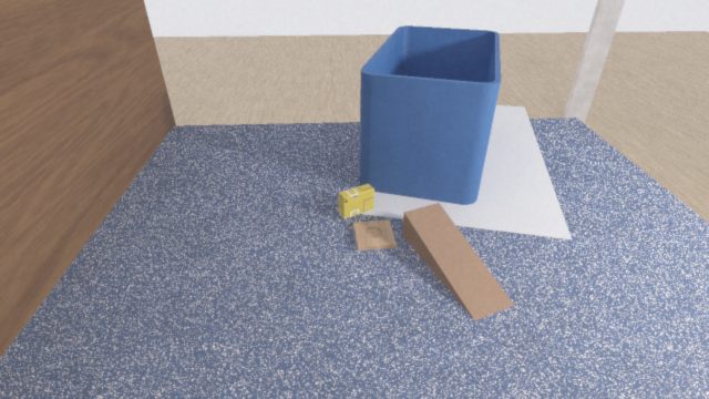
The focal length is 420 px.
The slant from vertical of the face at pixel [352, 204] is 0 degrees.
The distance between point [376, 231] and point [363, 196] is 6.4 centimeters.
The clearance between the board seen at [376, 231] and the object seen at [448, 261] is 1.5 centimeters.
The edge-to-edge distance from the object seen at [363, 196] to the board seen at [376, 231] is 2.2 centimeters.
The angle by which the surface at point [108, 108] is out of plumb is 0 degrees.
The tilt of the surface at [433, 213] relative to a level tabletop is 14 degrees.
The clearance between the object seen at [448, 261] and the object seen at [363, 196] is 8.2 centimeters.
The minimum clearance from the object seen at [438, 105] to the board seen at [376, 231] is 8.6 centimeters.
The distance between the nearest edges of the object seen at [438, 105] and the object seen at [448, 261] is 7.1 centimeters.
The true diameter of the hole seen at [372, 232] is 3.0 centimeters.
